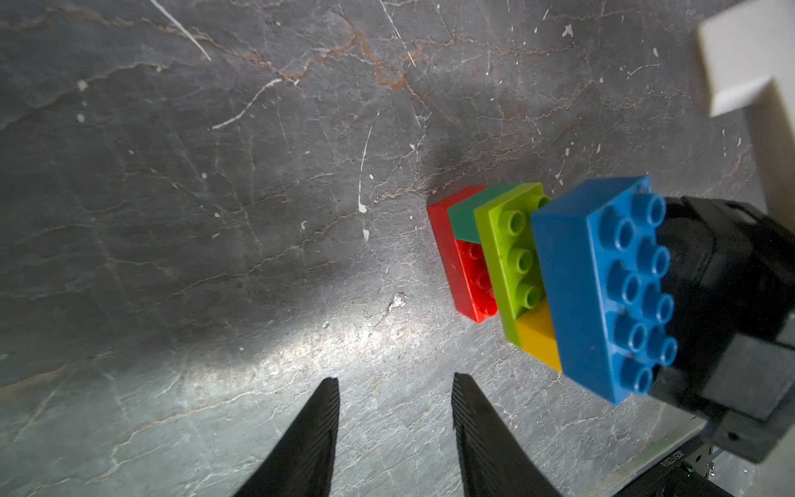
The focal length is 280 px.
### Which way in the onboard image, up or down, gets the tool pointing at the blue brick seen at (x=603, y=259)?
1) down 2) up
2)

### am i left of the blue brick seen at (x=603, y=259)
1) No 2) Yes
2)

### What's the along-axis gap between the gripper tips and the blue brick seen at (x=603, y=259)? [centimetres]
0.9 cm.

